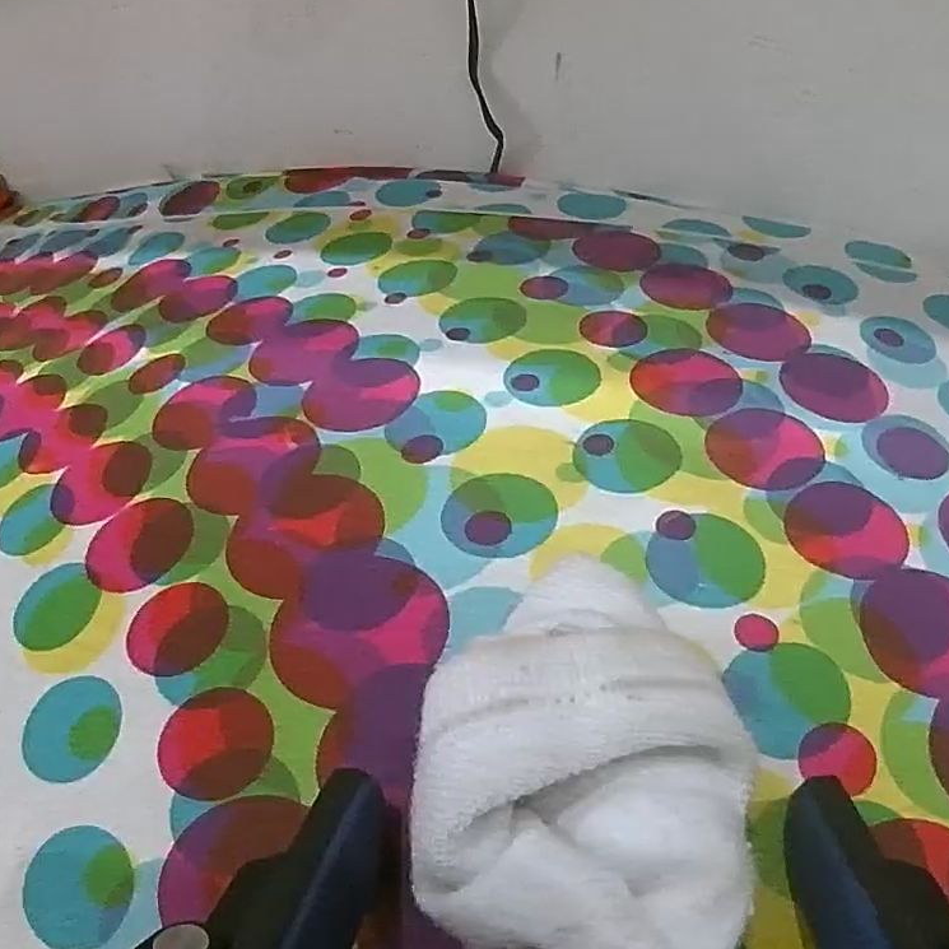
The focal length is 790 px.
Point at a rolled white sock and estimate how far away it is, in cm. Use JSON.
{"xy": [584, 810], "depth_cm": 9.1}
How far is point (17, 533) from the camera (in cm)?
16.1
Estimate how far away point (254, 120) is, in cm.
26.8
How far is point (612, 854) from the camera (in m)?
0.09
